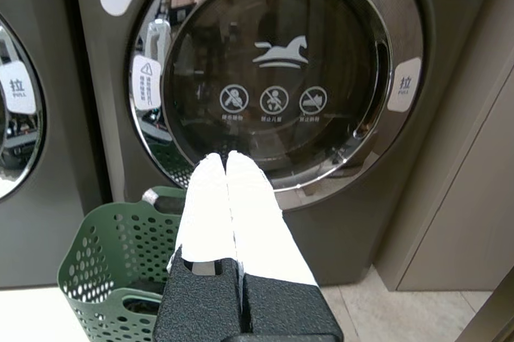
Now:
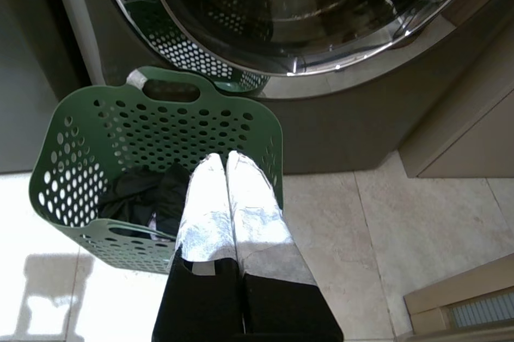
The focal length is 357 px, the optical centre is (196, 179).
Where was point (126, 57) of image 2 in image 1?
[145, 184]
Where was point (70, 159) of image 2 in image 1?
[89, 262]
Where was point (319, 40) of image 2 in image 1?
[286, 168]
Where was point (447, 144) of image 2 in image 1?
[410, 254]
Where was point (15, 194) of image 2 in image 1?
[28, 307]
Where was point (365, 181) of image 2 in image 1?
[350, 295]
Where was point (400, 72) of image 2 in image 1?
[351, 191]
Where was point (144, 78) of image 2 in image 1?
[156, 195]
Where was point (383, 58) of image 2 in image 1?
[334, 179]
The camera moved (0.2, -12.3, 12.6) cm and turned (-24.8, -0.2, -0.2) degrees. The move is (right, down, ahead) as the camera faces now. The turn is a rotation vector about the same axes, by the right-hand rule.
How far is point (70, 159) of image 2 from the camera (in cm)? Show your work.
Same point in image 1: (89, 262)
Lens distortion: small
With the camera's turn undone = (89, 262) rotated by (24.8, 0.2, 0.2) degrees = (91, 105)
Parallax in y = 105 - 159 = -54 px
Pixels from centre = 105 - 179 = -74 px
Depth = (focal length · move down - pixels from centre · move ahead) / parallax = (357 · (-12.3) - (-74) · 12.6) / (-54) = (-4391.1 - (-932.4)) / (-54) = -3458.7 / (-54) = 64.0 cm
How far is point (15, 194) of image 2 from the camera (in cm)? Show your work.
Same point in image 1: (28, 307)
Lens distortion: small
With the camera's turn undone = (28, 307) rotated by (24.8, 0.2, 0.2) degrees = (38, 147)
Parallax in y = 147 - 194 = -47 px
Pixels from centre = 147 - 179 = -32 px
Depth = (focal length · move down - pixels from centre · move ahead) / parallax = (357 · (-12.3) - (-32) · 12.6) / (-47) = (-4391.1 - (-403.2)) / (-47) = -3987.9 / (-47) = 84.8 cm
